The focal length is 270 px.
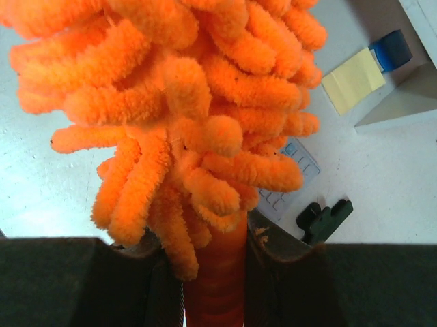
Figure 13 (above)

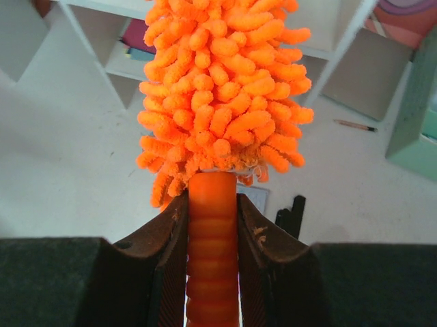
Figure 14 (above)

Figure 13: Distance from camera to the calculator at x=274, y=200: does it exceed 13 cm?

Yep

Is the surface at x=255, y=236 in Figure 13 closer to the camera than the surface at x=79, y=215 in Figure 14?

Yep

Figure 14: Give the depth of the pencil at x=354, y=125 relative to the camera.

53.2 cm

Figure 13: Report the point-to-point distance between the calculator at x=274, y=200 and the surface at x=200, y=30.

23.2 cm

